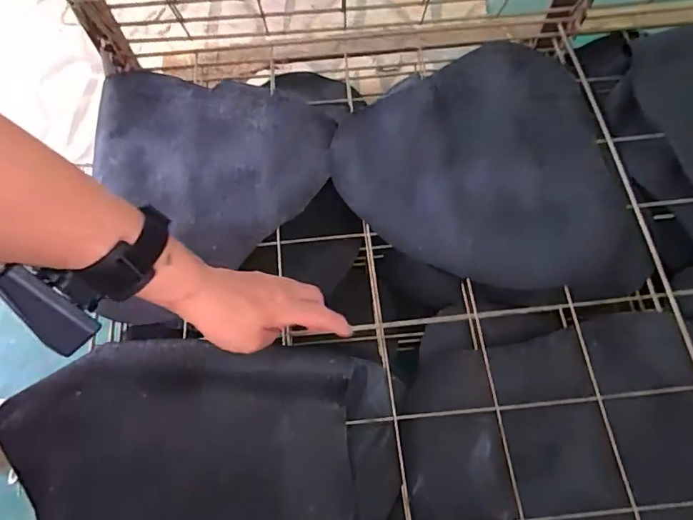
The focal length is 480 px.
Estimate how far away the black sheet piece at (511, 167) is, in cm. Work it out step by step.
Opposite edges: (331, 177), (617, 177)
True size ≈ 34.0 cm
Apparent size = 617 − 331 = 286 px
Distance = focal length × true size ÷ apparent size = 480 × 34.0 ÷ 286 = 57.1 cm
